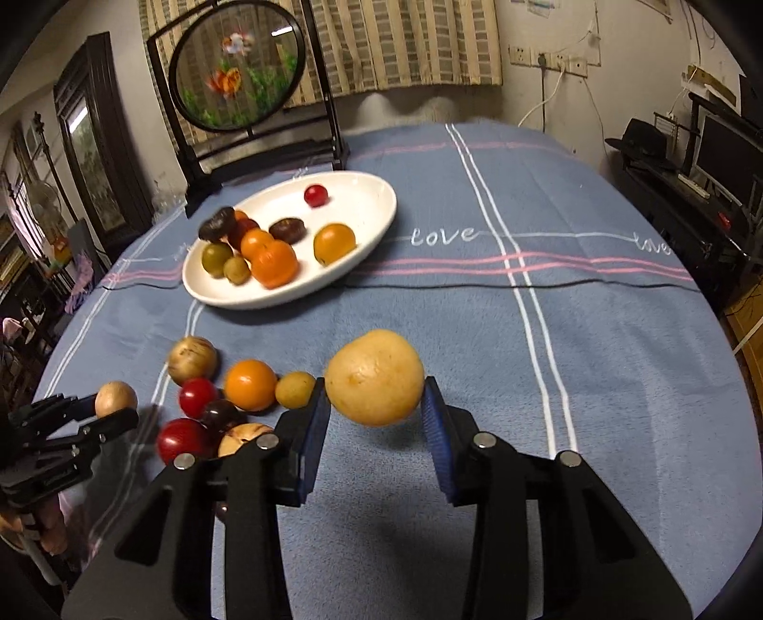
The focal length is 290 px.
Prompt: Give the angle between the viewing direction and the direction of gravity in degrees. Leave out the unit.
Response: 43

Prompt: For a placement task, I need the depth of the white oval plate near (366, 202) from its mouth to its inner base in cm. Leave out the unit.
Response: 3.0

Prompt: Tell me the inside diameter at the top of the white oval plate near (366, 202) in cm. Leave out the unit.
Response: 24.1

